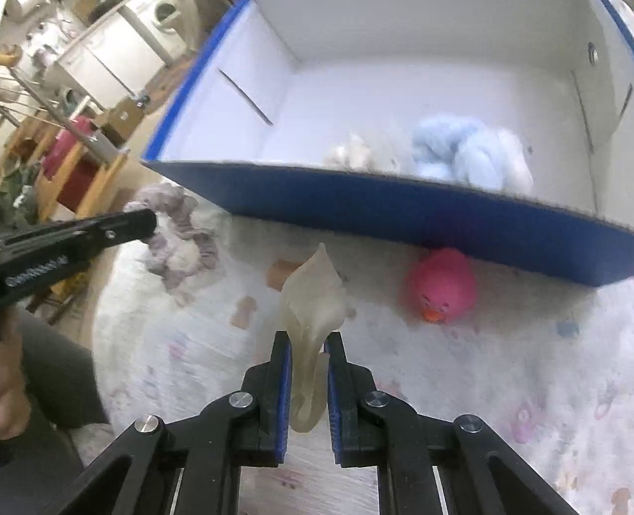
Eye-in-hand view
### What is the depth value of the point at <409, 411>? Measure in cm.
7.2 cm

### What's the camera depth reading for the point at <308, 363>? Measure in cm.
11.3 cm

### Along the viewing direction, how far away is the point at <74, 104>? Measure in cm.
154.9 cm

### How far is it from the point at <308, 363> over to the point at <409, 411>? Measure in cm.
5.0 cm

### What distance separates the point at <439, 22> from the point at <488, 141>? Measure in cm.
16.3 cm

